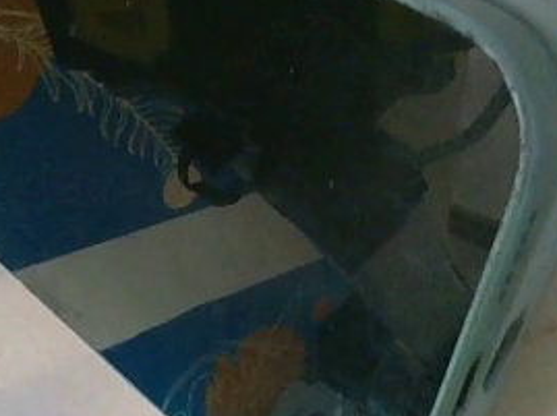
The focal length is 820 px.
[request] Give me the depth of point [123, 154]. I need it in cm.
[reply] Approximately 12.0 cm.
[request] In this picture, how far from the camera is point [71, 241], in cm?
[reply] Approximately 13.4 cm.
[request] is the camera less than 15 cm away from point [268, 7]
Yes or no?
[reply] Yes.
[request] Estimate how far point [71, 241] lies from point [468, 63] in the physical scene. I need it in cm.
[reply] Approximately 7.8 cm.
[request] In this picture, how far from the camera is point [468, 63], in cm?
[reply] Approximately 8.1 cm.
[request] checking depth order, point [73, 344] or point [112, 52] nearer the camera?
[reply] Point [112, 52].
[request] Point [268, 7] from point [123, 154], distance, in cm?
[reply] Approximately 3.6 cm.
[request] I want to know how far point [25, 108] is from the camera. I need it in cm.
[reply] Approximately 13.3 cm.
